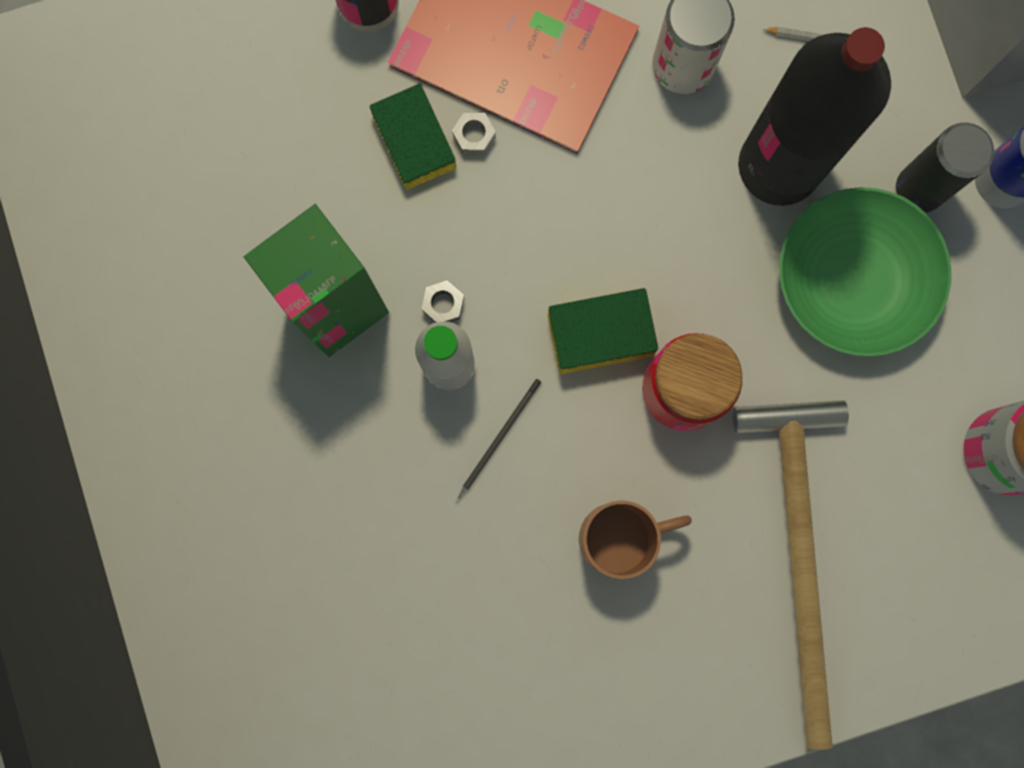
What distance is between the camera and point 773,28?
4.209 ft

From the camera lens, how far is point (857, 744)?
186.5 cm

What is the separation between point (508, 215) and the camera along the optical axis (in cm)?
126.7

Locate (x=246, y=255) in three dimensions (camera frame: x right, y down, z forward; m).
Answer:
(-0.226, -0.109, 1.046)

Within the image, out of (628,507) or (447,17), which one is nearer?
(628,507)

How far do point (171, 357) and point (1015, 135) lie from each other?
0.858 m

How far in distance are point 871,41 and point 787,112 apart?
0.112 m

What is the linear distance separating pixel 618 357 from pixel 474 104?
310 millimetres

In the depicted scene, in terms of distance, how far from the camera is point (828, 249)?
1.258 metres

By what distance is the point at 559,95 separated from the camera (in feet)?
4.169

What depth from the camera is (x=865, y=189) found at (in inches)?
48.34

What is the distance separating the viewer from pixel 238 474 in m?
1.235

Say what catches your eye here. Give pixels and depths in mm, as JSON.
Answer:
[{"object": "jar", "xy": [692, 382], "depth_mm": 1136}, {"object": "bottle", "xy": [815, 115], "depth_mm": 1031}]

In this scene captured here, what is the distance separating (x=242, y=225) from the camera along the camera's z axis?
126.6 centimetres

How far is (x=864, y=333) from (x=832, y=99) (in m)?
0.306

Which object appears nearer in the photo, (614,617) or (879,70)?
(879,70)

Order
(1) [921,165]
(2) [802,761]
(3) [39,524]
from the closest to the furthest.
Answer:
(3) [39,524]
(1) [921,165]
(2) [802,761]

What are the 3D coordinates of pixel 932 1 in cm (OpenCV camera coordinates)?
(43.9, -39.9, 128.4)
